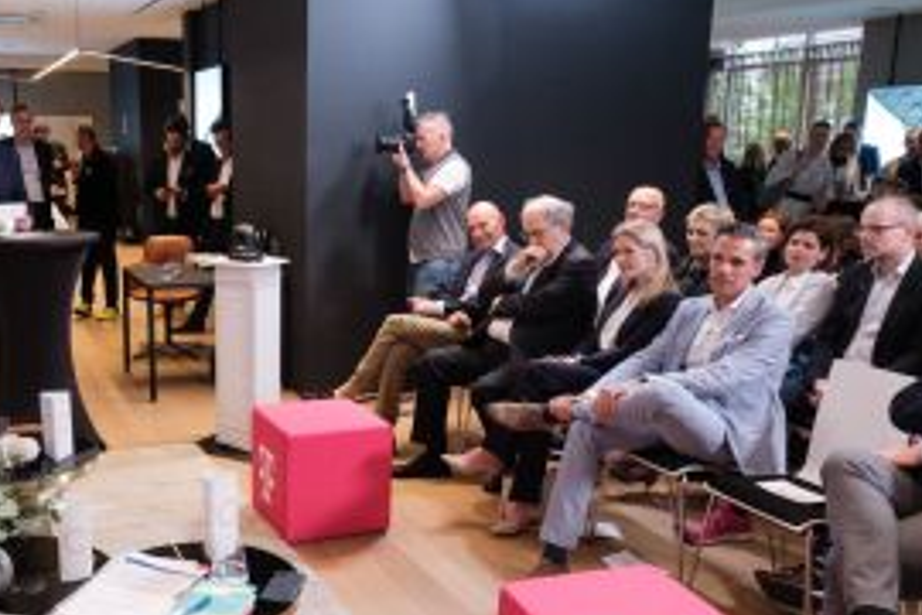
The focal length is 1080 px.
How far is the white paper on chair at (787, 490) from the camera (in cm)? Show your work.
Endpoints: (748, 482), (825, 501)
True size ~ 24.1 cm
Size in pixels = sqrt((825 - 748)**2 + (501 - 482)**2) = 79 px
Depth = focal length * true size / size in pixels = 1080 * 24.1 / 79 = 329.5 cm
